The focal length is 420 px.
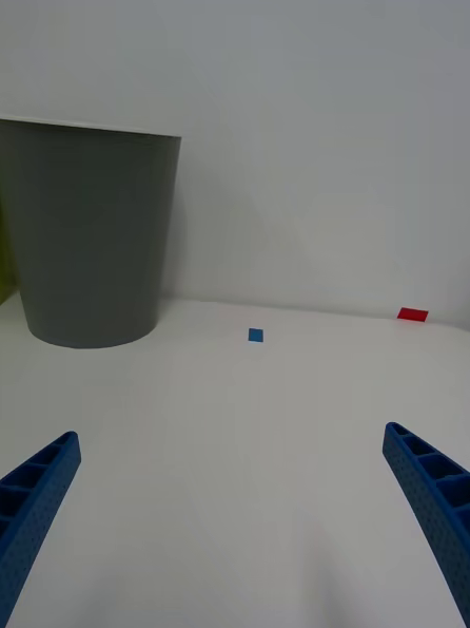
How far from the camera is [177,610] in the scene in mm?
217

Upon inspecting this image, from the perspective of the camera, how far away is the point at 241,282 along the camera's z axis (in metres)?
0.629

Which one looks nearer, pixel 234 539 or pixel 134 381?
pixel 234 539

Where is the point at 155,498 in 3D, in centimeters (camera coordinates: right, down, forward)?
(-5.6, 12.9, 28.6)

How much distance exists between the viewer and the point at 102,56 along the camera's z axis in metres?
0.524

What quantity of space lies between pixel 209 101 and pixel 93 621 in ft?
1.773

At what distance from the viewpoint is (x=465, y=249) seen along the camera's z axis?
0.565m

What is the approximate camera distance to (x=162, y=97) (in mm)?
536

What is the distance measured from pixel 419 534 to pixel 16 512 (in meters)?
0.249

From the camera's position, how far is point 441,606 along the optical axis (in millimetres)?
222

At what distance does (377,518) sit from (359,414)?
125 mm

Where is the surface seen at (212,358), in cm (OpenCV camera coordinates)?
(-2.6, 5.1, 47.9)

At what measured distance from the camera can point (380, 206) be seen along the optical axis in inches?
21.95

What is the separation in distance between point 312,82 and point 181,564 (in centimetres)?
52.3

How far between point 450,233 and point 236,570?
0.502 metres

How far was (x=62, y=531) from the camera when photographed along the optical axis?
260mm

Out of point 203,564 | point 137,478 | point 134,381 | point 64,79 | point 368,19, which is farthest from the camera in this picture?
point 64,79

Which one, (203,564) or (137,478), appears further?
(137,478)

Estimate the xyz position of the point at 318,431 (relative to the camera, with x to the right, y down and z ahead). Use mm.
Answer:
(74, 103, 365)

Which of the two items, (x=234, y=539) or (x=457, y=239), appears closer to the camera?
(x=234, y=539)

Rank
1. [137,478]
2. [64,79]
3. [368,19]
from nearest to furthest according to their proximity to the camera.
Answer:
[137,478]
[368,19]
[64,79]

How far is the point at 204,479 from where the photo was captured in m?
0.306

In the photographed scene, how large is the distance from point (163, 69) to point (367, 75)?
0.250 metres
